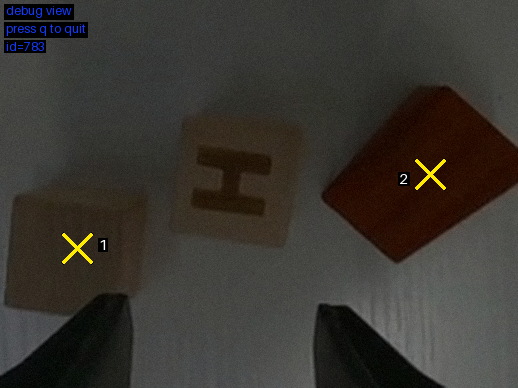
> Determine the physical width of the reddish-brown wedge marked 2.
Roughly 0.031 metres.
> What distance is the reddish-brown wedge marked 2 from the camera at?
Roughly 0.211 metres.
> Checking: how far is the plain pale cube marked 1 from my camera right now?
Roughly 0.217 metres.
